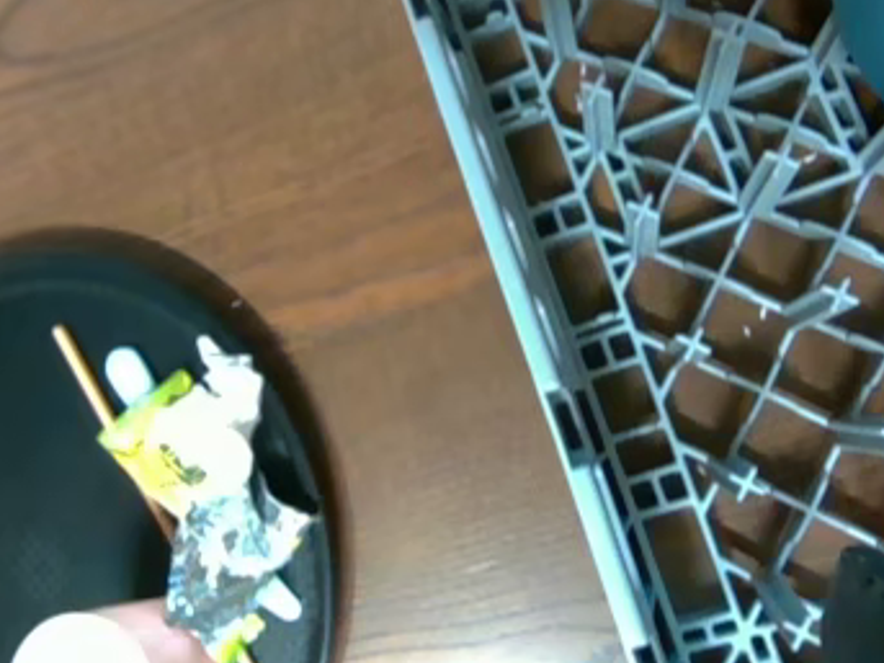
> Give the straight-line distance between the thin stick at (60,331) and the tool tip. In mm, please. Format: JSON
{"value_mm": 429}
